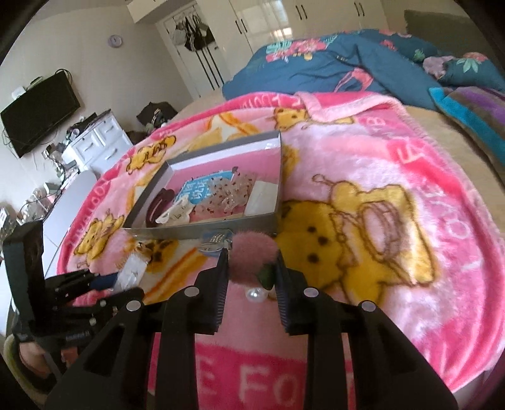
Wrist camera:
**Question:** Which direction, left or right in the image, do you nudge the pink pompom to move it nearer the white dresser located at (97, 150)?
**Answer:** Left

**Question:** If you swept your eyes down from the top edge of the picture, which of the white dresser or the pink pompom would you come to first?
**Answer:** The white dresser

**Question:** Viewed in portrait after an anticlockwise quarter-turn, does the white dresser lie toward the top or bottom?
**Answer:** Bottom

**Question:** Suppose both were swapped for identical balls at the same spots. Which ball would appear larger, the pink pompom or the white dresser?
**Answer:** The pink pompom

**Question:** If the image were displayed upside down on a monitor, which of the white dresser or the pink pompom would a viewer see further up the screen?
**Answer:** The pink pompom

